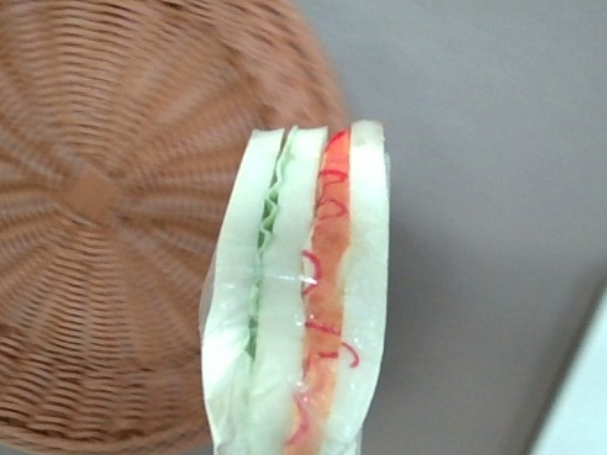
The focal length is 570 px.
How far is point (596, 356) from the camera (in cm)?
34.5
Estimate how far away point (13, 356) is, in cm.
34.2
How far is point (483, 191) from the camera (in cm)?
32.3
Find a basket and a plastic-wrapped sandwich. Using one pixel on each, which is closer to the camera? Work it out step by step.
Basket: at (64, 91), depth ≈ 30.7 cm
Plastic-wrapped sandwich: at (298, 309), depth ≈ 13.7 cm
Comparison: 13.7 < 30.7
Answer: plastic-wrapped sandwich
